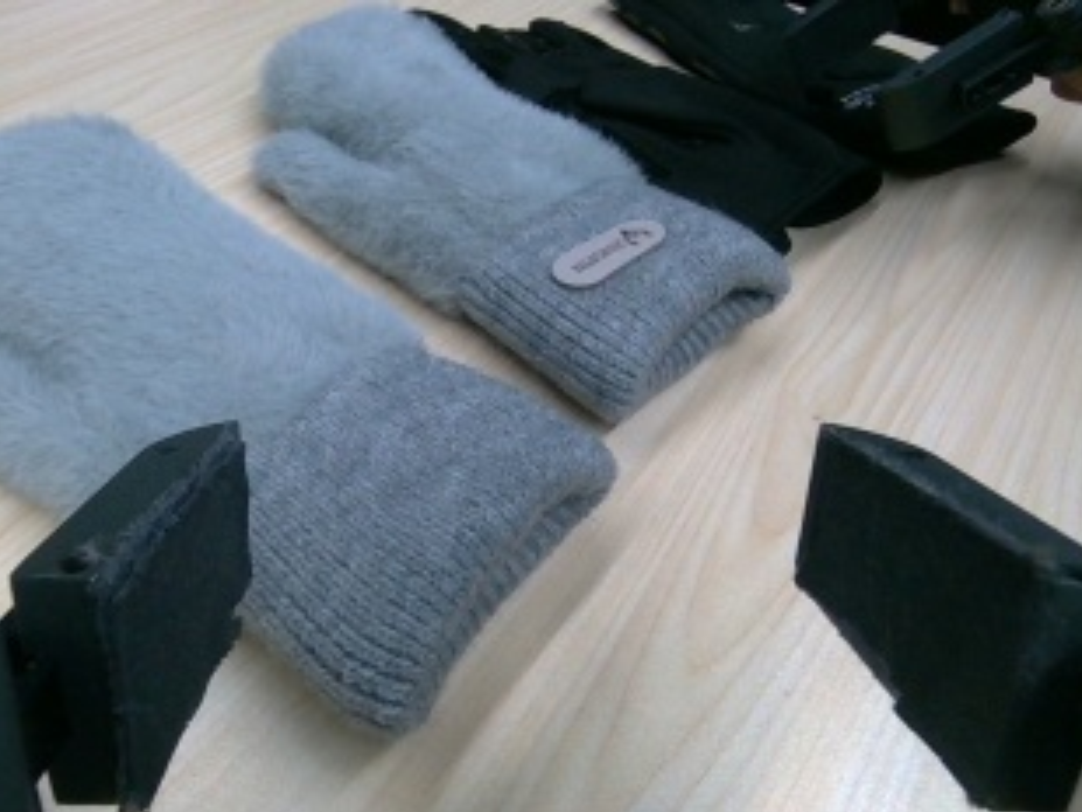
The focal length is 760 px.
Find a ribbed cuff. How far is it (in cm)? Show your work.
Position in the image: (425, 481)
Edges: (288, 427), (503, 600)
Span in pixels = √((503 − 288)² + (600 − 427)²) = 276 px
Physical span ≈ 6.1 cm
Distance = focal length × physical span / span in pixels = 760 × 6.1 / 276 = 16.8 cm
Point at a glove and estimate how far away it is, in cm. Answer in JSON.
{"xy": [141, 323], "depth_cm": 19.3}
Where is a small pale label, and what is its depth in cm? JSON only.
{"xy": [586, 267], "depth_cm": 20.7}
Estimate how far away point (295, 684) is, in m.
0.159
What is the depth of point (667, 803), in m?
0.147
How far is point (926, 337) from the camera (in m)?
0.245
